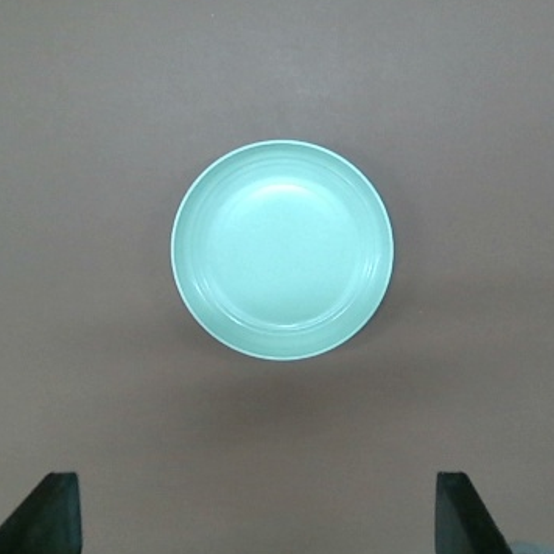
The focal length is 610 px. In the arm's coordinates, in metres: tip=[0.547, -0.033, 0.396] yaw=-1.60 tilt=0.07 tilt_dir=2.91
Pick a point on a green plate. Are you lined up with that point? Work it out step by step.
Green plate: at (282, 248)
Spot straight below the gripper: (292, 256)
Offset right in the image ≈ -0.009 m
Offset up in the image ≈ 0.008 m
Image right, in the arm's axes = (cos(yaw), sin(yaw)) = (cos(-1.60), sin(-1.60)) = (-0.029, -1.000)
Image up, in the arm's axes = (-sin(yaw), cos(yaw)) = (1.000, -0.029)
Move = offset right · image right + offset up · image up = -0.009 · (-0.029, -1.000) + 0.008 · (1.000, -0.029) = (0.008, 0.009) m
Target = tip + move = (0.547, -0.033) + (0.008, 0.009) = (0.555, -0.024) m
Distance to move = √(0.008² + 0.009²) = 0.012 m
Lined up (within 0.02 m)? 0.012 < 0.02, so yes
